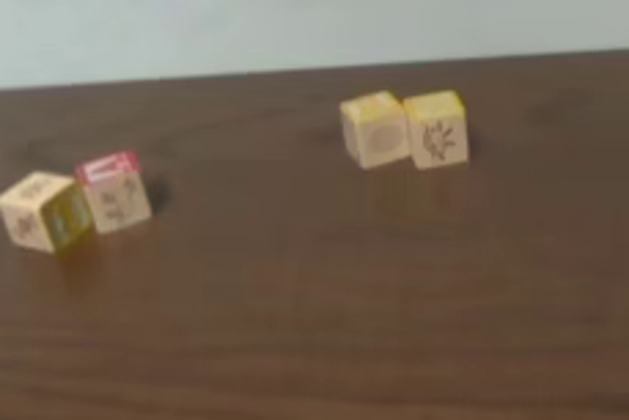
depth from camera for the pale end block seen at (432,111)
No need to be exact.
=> The depth is 48 cm.
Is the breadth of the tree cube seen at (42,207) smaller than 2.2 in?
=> Yes
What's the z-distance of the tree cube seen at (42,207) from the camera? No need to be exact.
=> Looks like 44 cm.
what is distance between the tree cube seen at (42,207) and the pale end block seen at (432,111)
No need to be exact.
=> Roughly 20 cm in a straight line.
